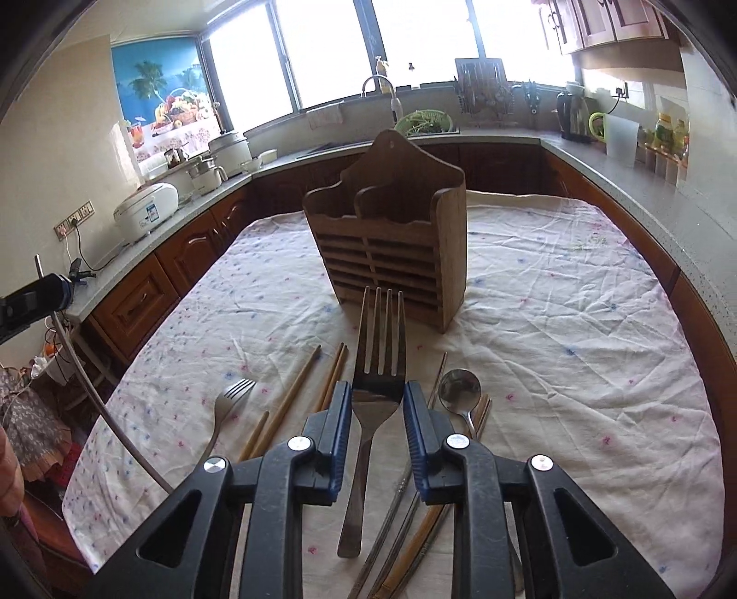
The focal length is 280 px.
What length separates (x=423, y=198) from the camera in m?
0.252

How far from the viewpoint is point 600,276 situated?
0.281 metres

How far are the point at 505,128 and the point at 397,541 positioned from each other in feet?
5.093

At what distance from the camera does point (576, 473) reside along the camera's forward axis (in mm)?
143

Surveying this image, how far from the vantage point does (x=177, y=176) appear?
1311 millimetres

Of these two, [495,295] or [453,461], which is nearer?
[453,461]

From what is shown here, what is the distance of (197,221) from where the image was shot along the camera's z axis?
1041 millimetres

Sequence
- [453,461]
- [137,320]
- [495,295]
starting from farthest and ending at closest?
[137,320] > [495,295] > [453,461]

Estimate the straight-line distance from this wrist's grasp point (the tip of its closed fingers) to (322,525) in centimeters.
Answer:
12.4

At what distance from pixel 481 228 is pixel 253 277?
389mm

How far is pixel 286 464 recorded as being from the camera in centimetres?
6.7

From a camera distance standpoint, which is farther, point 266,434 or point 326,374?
point 326,374

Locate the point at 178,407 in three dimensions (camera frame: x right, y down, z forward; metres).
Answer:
(-0.231, 0.108, 0.264)

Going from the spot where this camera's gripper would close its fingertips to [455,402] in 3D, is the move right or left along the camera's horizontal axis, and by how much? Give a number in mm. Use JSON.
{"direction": "right", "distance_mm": 64}

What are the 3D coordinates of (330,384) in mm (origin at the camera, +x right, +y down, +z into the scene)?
(-41, 63, 253)

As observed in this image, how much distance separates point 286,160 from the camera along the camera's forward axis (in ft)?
4.355

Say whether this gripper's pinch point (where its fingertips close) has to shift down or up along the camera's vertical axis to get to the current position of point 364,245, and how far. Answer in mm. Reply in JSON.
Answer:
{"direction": "up", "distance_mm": 103}

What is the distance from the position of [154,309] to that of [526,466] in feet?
3.991

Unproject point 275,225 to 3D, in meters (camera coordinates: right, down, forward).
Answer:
(-0.231, -0.211, 0.609)

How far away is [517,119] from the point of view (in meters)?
1.095

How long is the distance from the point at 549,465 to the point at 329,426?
0.070 meters

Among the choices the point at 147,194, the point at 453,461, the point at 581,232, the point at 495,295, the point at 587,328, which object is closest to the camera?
the point at 453,461

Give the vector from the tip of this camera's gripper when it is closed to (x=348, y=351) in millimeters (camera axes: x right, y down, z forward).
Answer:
(-27, 0, 155)

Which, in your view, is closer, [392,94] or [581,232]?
[581,232]

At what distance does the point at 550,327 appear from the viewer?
0.817 feet

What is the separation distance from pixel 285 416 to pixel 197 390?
13.3 centimetres

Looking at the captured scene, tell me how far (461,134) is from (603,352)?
1157 mm
